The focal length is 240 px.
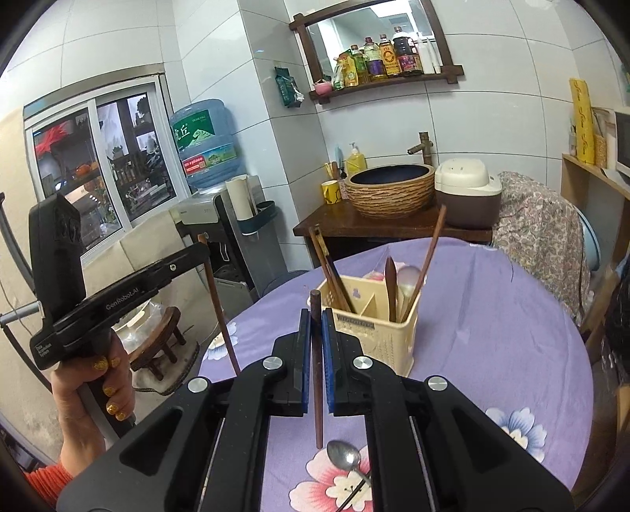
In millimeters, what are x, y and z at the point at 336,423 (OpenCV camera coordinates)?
(31, 254, 298)

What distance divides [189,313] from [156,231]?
1.502 feet

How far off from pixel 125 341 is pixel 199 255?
622 mm

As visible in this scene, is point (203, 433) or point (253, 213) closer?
point (203, 433)

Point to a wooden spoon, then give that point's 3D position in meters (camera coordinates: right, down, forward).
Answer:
(391, 288), at (0.100, 0.044, 0.307)

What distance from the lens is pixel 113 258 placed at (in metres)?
0.784

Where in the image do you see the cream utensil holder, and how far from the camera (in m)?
[374, 331], 0.281 m

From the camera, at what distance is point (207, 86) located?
0.909m

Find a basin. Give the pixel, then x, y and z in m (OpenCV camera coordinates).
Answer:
[390, 189], at (0.256, -0.221, 0.783)

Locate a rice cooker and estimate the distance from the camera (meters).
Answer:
(467,191), 0.592 meters

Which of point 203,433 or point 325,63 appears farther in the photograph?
point 325,63

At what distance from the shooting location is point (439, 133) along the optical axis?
93.0cm

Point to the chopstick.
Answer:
(218,310)

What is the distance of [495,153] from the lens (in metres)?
0.828

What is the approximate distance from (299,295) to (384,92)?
1017 millimetres

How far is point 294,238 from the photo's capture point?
1.166m

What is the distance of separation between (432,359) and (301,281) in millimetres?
400

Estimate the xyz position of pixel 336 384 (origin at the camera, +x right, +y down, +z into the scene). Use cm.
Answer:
(0.7, 4.2, 6.9)

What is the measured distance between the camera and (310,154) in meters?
1.136

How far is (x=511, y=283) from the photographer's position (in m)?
0.407

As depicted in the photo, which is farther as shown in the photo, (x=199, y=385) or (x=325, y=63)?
(x=325, y=63)

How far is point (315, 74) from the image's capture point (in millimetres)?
1016

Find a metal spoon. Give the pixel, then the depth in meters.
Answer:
(347,459), 0.239 meters
